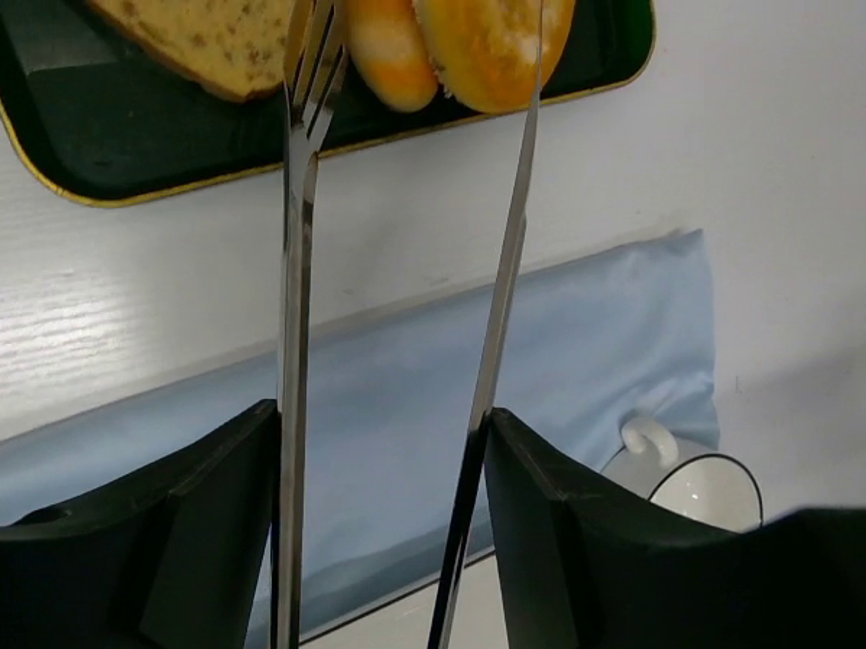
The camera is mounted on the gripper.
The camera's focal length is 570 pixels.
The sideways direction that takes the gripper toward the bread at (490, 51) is right.
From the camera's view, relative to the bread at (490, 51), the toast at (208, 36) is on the left.
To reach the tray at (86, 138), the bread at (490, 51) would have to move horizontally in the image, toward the left.
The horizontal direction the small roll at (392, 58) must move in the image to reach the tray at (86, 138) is left.
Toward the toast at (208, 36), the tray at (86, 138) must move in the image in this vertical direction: up.
